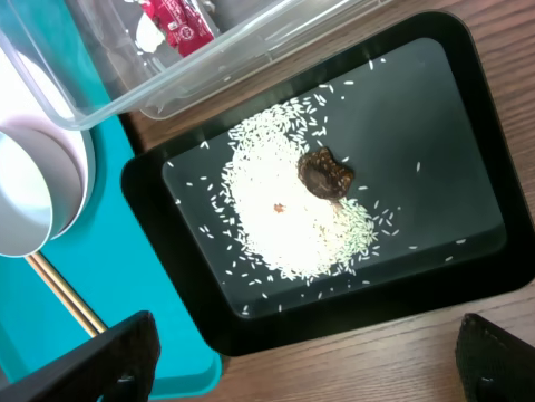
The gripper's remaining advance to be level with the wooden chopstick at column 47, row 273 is 10 in.
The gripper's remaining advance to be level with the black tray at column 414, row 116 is 7 in.
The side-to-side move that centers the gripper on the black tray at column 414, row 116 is 3 in to the right.
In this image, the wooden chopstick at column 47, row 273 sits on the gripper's left.
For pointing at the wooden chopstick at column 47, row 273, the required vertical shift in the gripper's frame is down.
